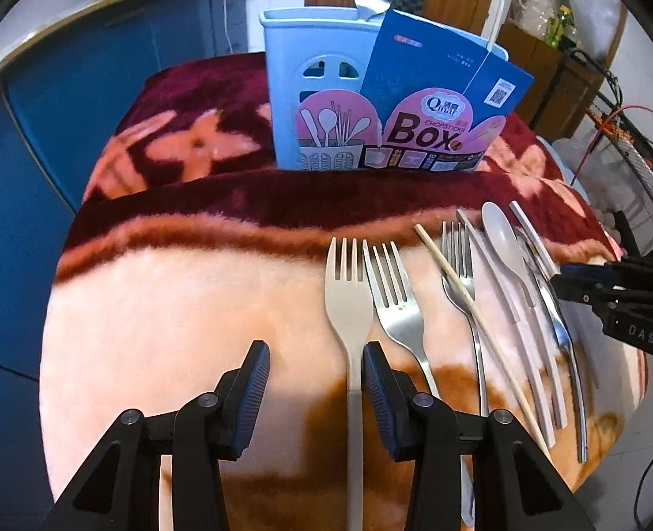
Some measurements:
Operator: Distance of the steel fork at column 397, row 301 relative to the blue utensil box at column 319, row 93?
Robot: about 12.4 centimetres
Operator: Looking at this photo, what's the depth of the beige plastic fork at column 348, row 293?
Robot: about 14.0 centimetres
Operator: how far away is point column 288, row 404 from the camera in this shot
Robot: about 11.3 centimetres
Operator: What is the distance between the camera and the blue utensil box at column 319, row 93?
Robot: about 13.4 centimetres
